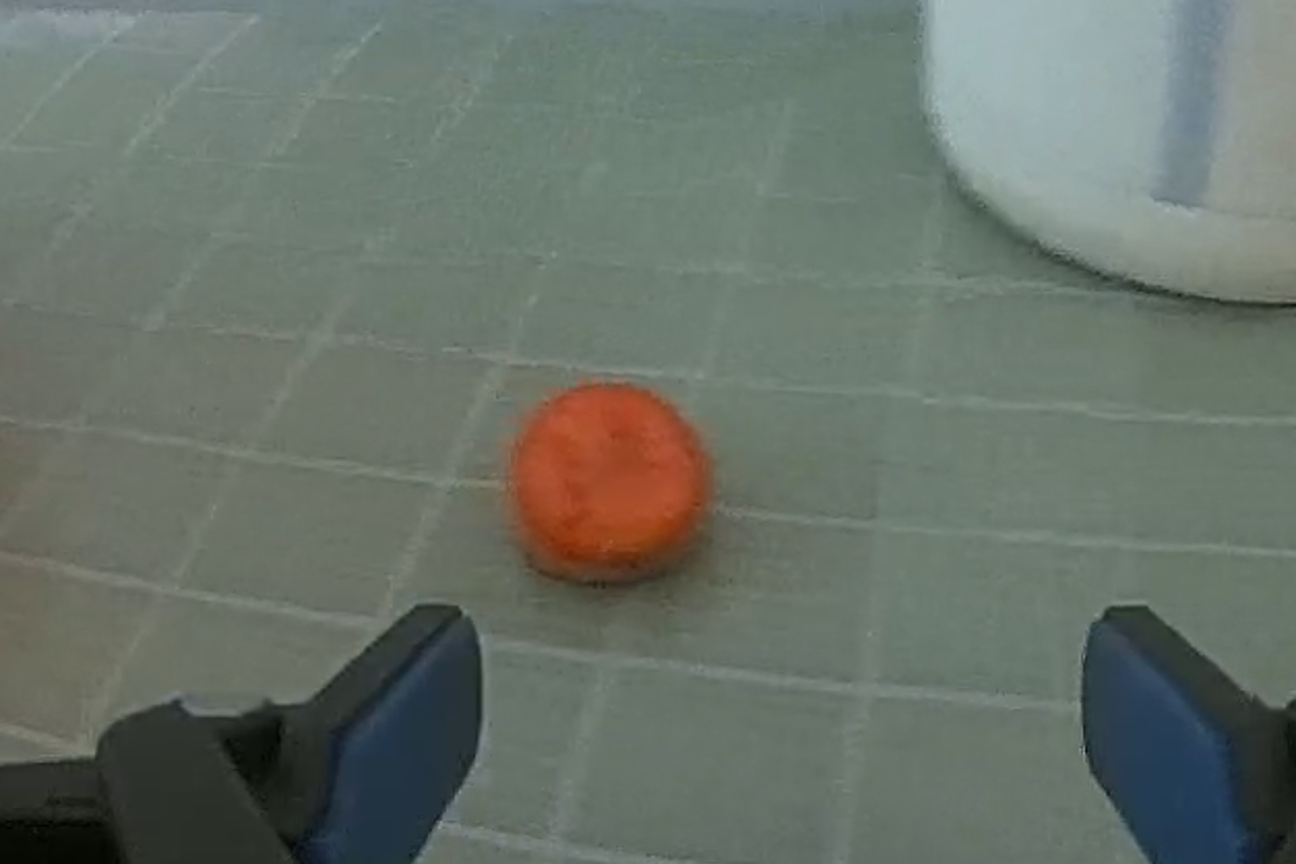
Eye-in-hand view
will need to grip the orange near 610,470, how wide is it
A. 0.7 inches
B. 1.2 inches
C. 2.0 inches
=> B
